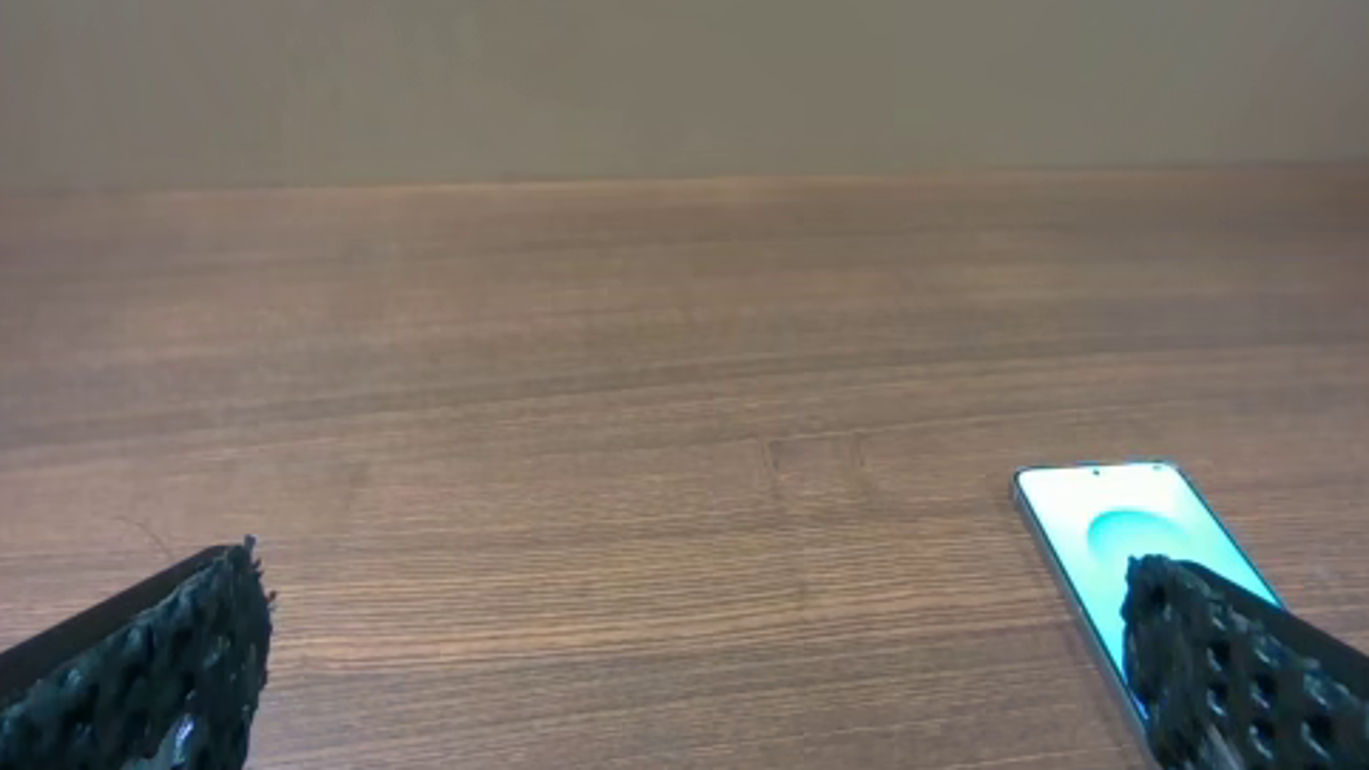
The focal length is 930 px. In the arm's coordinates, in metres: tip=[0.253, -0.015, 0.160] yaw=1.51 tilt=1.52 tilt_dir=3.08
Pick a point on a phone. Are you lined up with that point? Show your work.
Phone: pixel (1114, 512)
Where the gripper would land if lowered straight down: below the image
Offset right in the image ≈ 0.154 m
Offset up in the image ≈ 0.193 m
Image right, in the arm's axes = (cos(yaw), sin(yaw)) = (cos(1.51), sin(1.51)) = (0.061, 0.998)
Image up, in the arm's axes = (-sin(yaw), cos(yaw)) = (-0.998, 0.061)
Move = offset right × image right + offset up × image up = 0.154 × (0.061, 0.998) + 0.193 × (-0.998, 0.061) = (-0.183, 0.165) m
Goal = tip + move = (0.253, -0.015) + (-0.183, 0.165) = (0.070, 0.150) m
Distance to move = √((-0.183)² + 0.165²) = 0.246 m
Lined up (within 0.02 m)? 0.246 ≥ 0.02, so no
